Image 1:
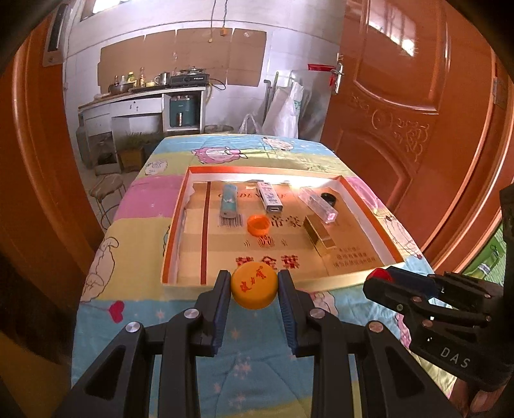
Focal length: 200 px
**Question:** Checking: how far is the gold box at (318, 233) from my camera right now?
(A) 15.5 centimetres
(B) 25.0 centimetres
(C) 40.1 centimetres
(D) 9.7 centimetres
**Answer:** (B)

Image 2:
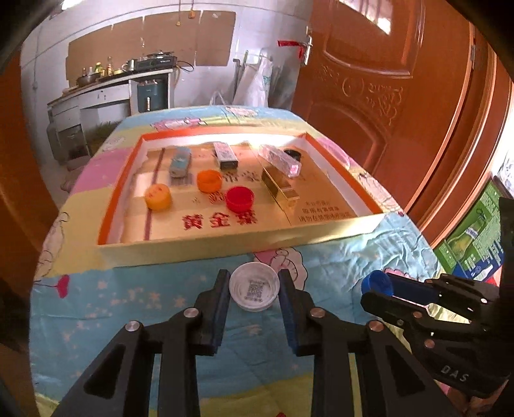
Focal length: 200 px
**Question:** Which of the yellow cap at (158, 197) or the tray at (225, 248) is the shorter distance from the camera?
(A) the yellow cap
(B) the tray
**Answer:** (B)

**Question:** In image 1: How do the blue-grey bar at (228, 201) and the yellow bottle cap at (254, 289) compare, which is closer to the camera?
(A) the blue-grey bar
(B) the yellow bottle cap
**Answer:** (B)

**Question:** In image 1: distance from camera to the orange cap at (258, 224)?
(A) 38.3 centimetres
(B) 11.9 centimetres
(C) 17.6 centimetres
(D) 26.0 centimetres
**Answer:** (D)

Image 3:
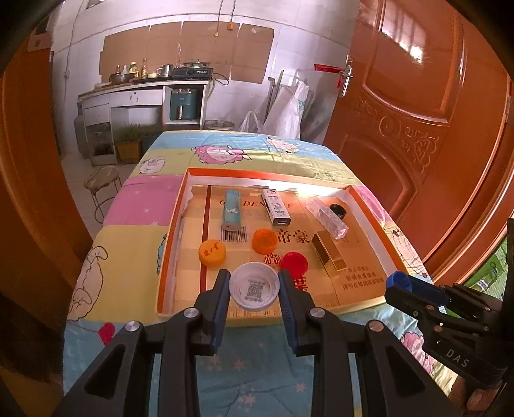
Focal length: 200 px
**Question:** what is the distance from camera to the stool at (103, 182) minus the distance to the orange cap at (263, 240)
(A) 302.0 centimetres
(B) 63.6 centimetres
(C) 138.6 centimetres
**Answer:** (B)

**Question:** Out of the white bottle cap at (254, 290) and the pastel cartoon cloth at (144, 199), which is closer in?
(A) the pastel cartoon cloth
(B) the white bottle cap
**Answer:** (B)

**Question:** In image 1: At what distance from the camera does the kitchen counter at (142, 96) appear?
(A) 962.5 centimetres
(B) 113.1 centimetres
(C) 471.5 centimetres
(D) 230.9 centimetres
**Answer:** (B)

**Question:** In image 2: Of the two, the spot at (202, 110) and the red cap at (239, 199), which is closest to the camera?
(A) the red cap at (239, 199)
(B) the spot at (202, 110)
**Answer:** (A)

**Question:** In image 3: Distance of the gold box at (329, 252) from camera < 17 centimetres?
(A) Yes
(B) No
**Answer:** (B)

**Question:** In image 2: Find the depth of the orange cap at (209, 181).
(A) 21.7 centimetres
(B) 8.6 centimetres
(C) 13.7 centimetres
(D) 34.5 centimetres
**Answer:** (A)

